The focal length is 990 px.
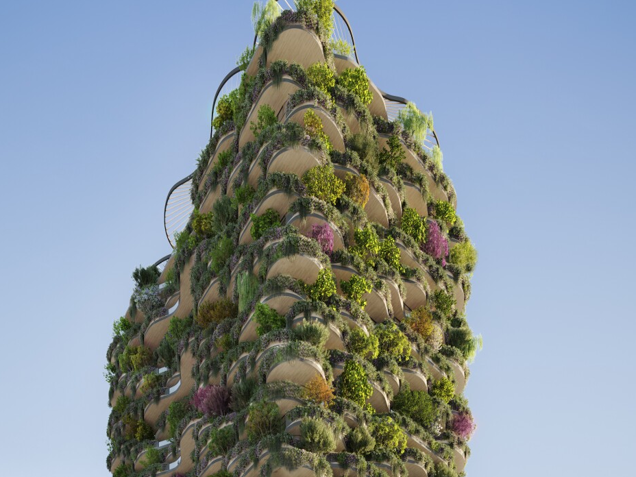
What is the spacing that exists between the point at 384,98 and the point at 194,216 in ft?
46.5

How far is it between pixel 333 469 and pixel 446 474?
884 cm

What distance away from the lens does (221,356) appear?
47.2 meters

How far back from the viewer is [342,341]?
44.6 m

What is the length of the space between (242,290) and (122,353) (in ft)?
67.5

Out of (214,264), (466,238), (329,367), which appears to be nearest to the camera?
(329,367)

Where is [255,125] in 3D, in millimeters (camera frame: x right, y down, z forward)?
(-3347, -6053, 52648)

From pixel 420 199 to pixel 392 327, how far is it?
38.6ft

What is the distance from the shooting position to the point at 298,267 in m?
45.2

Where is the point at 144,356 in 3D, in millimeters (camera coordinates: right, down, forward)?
(-10865, 7379, 61699)

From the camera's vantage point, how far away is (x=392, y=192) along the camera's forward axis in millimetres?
54479

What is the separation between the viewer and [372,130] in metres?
53.9

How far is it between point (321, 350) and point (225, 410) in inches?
230

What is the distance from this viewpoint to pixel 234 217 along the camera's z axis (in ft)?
174

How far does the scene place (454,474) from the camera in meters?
47.4

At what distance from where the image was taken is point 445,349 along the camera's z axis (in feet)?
177

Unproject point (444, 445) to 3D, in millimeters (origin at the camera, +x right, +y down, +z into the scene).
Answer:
(6171, 10118, 48024)

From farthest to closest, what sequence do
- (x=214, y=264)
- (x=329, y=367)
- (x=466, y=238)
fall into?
(x=466, y=238)
(x=214, y=264)
(x=329, y=367)

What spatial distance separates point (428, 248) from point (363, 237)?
8363 millimetres

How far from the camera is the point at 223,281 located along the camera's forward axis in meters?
50.2

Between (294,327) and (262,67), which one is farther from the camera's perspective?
(262,67)

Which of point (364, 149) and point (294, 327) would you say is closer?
point (294, 327)
